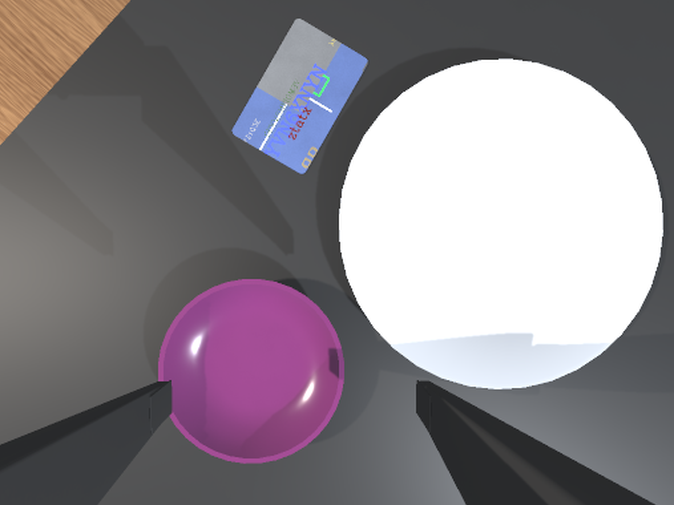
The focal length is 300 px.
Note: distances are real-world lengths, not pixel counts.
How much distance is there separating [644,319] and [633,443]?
0.084 m

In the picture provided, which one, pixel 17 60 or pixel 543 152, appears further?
pixel 17 60

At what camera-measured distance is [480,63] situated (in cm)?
19.4

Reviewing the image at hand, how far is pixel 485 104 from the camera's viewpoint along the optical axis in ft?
0.651

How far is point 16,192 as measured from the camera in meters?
0.185

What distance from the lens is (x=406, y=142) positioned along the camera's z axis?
19.3cm

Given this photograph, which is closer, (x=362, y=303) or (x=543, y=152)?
(x=362, y=303)

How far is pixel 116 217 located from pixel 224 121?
9.2cm

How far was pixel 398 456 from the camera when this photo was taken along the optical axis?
0.192 metres

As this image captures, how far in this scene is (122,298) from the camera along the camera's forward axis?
18.6 cm

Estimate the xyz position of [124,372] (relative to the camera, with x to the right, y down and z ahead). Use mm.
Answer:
(-137, 78, 183)

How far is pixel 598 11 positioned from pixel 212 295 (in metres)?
0.311

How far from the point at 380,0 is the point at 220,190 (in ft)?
0.530

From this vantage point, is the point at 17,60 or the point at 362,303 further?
the point at 17,60

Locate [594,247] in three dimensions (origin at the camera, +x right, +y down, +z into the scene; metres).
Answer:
(0.165, -0.002, 0.202)

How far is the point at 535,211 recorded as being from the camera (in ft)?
0.671

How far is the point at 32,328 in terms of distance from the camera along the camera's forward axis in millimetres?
180

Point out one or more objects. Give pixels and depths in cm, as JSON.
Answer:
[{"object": "bowl", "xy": [251, 371], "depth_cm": 18.5}, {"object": "card", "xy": [299, 96], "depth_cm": 20.1}, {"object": "plate", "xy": [500, 223], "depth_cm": 20.2}]
